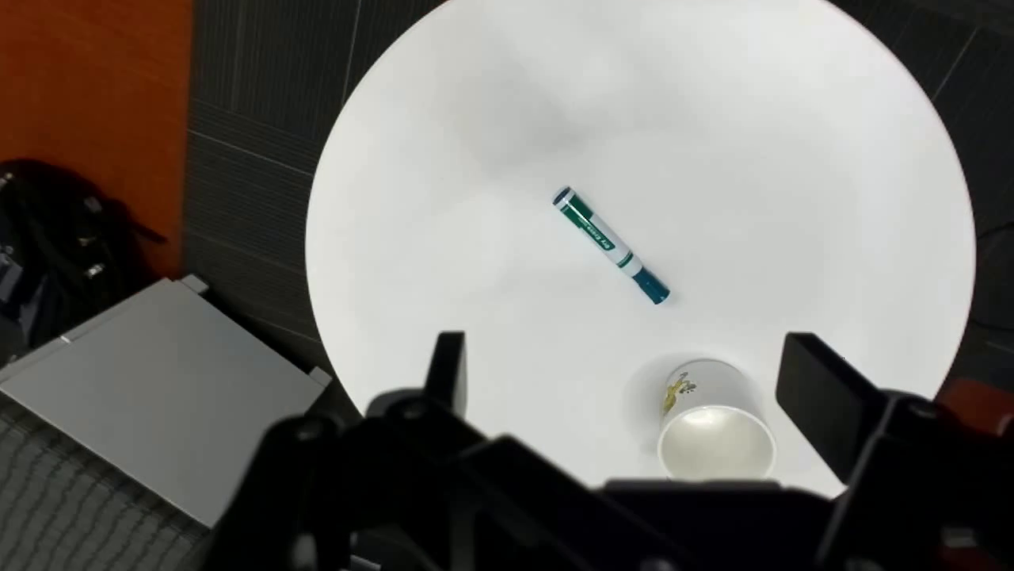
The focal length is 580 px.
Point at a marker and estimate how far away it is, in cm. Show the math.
Position in the image: (568, 201)
Endpoints: (559, 193), (665, 298)
Size in pixels = sqrt((665 - 559)^2 + (298 - 193)^2) = 149 px
Actual size: about 13.7 cm
Distance = focal length * actual size / size in pixels = 580 * 13.7 / 149 = 53.3 cm
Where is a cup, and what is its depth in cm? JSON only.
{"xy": [716, 438], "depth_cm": 54.9}
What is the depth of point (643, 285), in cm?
53.1
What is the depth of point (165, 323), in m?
1.27
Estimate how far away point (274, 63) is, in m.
1.17
